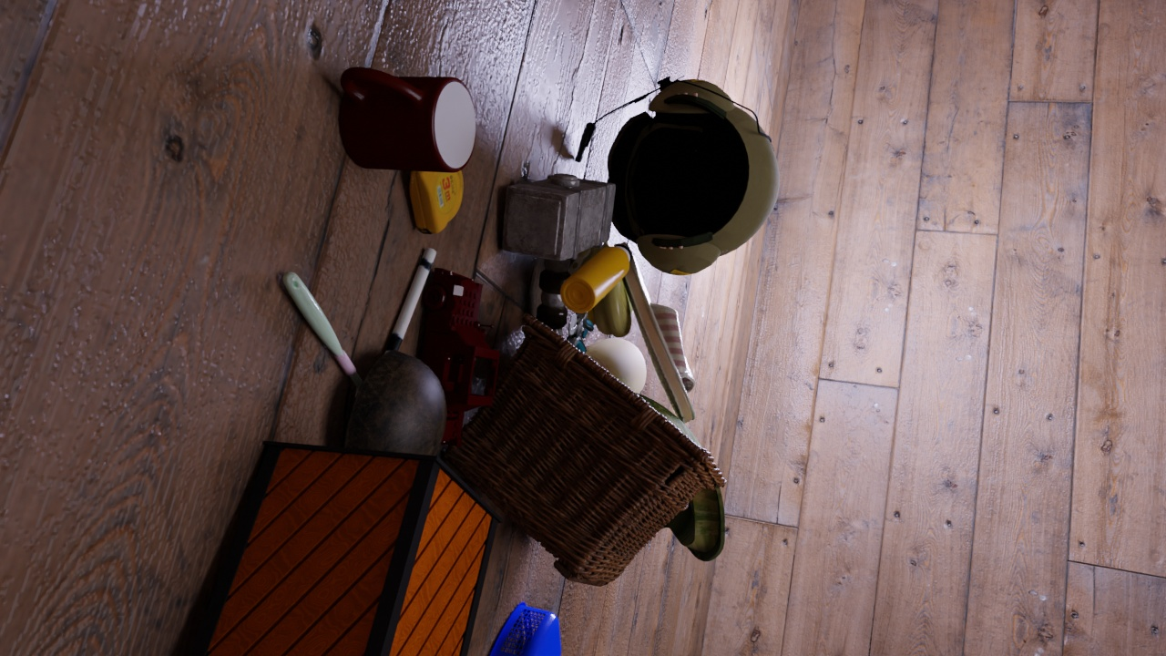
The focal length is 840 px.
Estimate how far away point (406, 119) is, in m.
0.618
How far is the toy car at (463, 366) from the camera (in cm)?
80.9
